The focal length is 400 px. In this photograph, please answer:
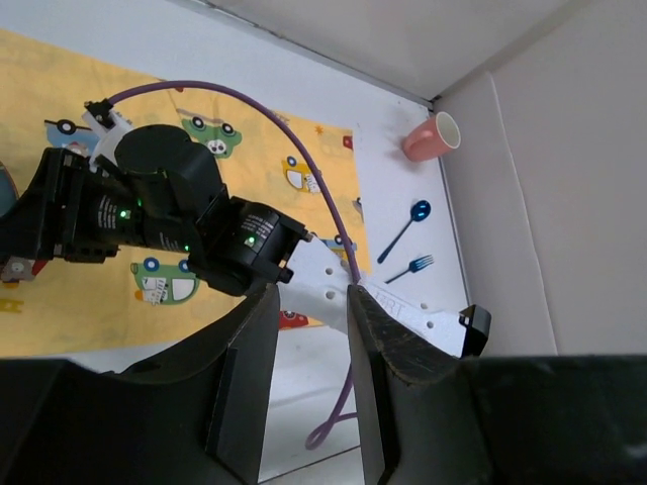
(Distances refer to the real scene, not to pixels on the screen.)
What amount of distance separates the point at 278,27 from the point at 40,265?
569mm

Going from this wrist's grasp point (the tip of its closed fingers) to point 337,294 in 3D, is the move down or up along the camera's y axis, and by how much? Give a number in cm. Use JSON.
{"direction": "down", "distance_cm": 2.4}

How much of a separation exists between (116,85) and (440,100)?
2.629 feet

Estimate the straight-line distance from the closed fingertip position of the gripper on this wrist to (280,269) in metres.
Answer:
0.190

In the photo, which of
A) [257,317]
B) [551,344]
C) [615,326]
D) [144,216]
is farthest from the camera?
[551,344]

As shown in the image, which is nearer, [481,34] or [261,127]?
[261,127]

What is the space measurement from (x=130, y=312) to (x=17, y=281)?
0.370ft

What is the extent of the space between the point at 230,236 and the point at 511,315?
752mm

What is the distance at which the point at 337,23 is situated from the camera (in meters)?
0.738

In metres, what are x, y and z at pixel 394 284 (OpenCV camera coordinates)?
(0.130, 0.069, 0.755)

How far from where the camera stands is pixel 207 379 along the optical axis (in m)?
0.066

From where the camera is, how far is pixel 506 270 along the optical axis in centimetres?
88.9

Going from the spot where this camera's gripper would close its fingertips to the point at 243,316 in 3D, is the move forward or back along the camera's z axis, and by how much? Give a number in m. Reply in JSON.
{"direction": "back", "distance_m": 0.043}

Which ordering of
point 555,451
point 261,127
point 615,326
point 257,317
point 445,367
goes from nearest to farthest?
point 555,451 < point 445,367 < point 257,317 < point 261,127 < point 615,326

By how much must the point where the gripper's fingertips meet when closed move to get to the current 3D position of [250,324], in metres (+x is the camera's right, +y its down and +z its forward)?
(-0.013, 0.003, -0.049)

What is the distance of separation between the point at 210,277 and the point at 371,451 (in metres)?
0.271

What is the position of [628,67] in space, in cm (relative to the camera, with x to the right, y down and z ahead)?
(55.2, -33.1, 71.7)

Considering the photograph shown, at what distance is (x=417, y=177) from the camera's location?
0.892 metres

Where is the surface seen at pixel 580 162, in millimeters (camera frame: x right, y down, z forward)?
(505, -171, 778)

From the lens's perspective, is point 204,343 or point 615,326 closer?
point 204,343

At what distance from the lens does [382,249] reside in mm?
757

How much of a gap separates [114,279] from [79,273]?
36 mm

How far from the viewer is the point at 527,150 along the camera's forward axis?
0.864 m

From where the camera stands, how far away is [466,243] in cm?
96.8

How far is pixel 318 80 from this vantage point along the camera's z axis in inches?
30.13

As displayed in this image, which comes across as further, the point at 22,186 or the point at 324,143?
the point at 324,143

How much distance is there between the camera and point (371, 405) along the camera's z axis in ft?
0.264
